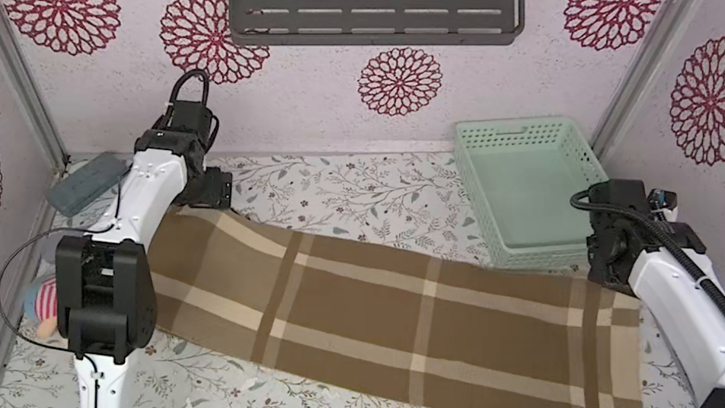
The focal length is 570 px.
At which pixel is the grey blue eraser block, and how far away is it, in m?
(81, 187), 1.147 m
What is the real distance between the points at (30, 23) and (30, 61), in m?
0.085
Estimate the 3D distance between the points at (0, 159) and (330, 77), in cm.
64.7
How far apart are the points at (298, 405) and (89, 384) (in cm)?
37.1
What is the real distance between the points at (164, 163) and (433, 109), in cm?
67.8
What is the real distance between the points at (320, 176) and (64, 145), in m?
0.573
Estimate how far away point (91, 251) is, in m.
0.620
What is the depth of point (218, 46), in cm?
107.8
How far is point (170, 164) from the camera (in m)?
0.726
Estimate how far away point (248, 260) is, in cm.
103.8
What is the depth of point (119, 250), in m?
0.599
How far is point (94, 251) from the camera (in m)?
0.623
